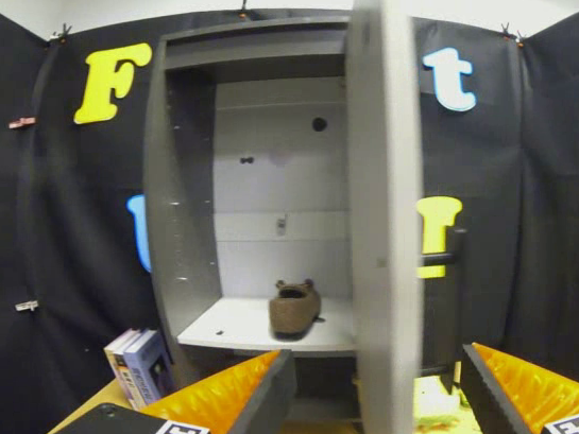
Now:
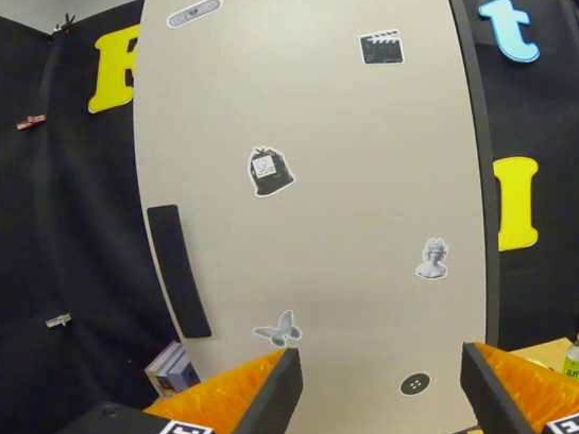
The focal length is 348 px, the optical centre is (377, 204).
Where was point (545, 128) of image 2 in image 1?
[474, 172]
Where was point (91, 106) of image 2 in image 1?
[77, 118]
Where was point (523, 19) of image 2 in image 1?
[465, 69]
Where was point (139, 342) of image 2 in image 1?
[96, 330]
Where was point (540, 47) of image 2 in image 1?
[477, 96]
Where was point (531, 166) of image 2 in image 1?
[455, 205]
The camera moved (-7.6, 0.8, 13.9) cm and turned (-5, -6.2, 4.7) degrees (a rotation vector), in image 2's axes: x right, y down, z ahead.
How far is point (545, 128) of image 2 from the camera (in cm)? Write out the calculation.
Match in image 1: (474, 172)
Lens distortion: too large to triangulate
Depth by eye ≈ 93.2 cm
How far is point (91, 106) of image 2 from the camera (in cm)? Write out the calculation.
Match in image 1: (77, 118)
Lens distortion: too large to triangulate
Depth by eye ≈ 72.9 cm
